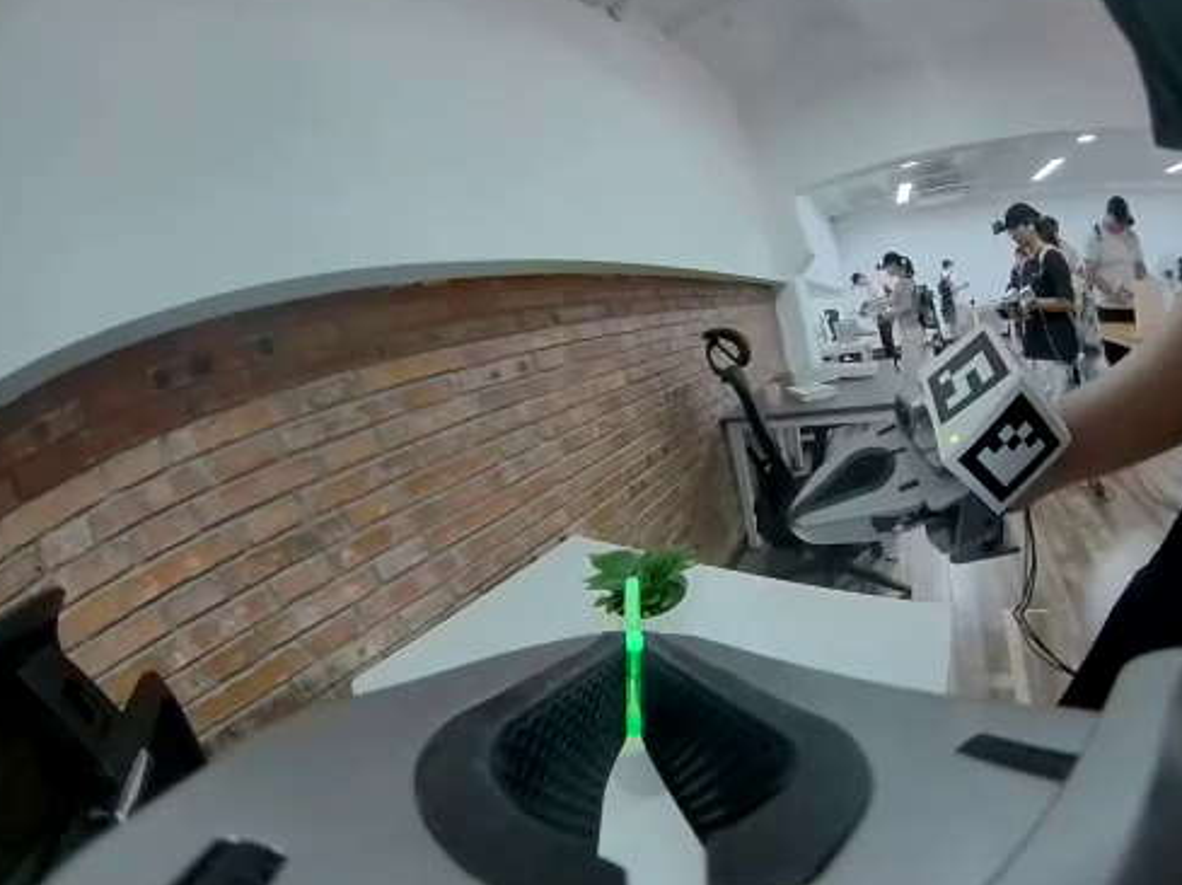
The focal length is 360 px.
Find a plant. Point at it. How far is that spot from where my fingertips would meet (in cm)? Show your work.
Where the fingertips would meet: at (649, 617), depth ≈ 11.0 cm
Plant: at (661, 569), depth ≈ 46.9 cm
Ahead = object depth - fingertip depth = 46.9 - 11.0 = 35.9 cm
Right of the fingertips ≈ 4.0 cm
Down from the fingertips ≈ 10.5 cm
Distance = √(ahead² + right² + down²) = √(35.9² + 4.0² + 10.5²) = 37.6 cm
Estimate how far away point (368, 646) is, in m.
0.57
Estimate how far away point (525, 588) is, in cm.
74.1
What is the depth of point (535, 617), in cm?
64.0
